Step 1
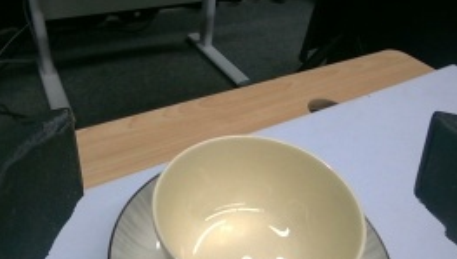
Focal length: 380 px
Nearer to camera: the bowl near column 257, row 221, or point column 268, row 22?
The bowl near column 257, row 221
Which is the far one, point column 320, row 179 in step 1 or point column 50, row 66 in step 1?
Point column 50, row 66 in step 1
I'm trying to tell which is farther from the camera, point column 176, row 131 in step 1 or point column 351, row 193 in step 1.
Point column 176, row 131 in step 1
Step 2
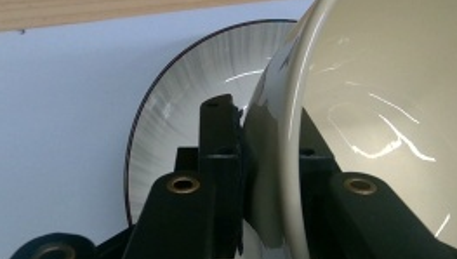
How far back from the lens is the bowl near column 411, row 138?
0.158 metres
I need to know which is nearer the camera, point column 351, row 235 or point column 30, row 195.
Point column 351, row 235
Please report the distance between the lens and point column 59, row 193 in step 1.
0.077 metres
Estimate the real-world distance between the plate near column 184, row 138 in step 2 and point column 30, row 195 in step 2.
0.080 metres
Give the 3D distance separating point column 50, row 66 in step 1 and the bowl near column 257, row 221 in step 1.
1.460 metres
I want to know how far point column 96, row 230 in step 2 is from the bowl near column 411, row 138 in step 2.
0.149 metres
